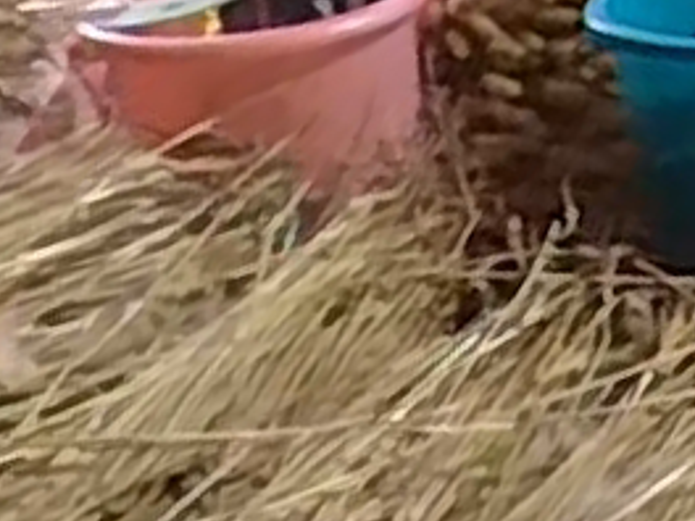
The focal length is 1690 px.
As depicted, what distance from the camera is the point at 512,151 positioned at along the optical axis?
3.794 feet

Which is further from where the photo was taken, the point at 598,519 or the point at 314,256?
the point at 314,256

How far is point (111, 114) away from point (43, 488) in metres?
0.320

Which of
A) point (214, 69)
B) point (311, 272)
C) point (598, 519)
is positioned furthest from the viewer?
point (214, 69)

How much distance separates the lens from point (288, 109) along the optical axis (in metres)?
0.990

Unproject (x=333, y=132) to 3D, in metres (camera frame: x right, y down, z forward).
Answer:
(-0.008, -0.075, 0.994)

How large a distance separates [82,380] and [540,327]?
23.6cm

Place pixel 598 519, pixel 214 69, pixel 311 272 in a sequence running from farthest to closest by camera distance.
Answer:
pixel 214 69, pixel 311 272, pixel 598 519

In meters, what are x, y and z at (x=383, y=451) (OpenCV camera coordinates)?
(0.017, 0.089, 0.792)

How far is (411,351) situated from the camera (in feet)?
3.008

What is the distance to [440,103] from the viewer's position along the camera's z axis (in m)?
1.153

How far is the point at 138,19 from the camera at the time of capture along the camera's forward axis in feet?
3.329

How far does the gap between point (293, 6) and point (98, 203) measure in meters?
0.177

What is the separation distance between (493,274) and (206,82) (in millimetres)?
204

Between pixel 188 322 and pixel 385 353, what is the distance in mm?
116

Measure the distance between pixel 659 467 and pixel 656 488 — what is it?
0.042 feet

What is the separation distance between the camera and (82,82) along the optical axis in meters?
1.088

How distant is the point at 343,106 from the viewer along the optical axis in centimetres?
98.1

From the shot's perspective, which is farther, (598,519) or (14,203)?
(14,203)

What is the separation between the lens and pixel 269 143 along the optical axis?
1003mm

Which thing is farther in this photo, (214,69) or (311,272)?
(214,69)

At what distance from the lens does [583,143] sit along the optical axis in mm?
1126

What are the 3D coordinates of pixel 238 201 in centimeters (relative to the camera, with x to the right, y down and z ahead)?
(-6.3, -3.4, 98.7)
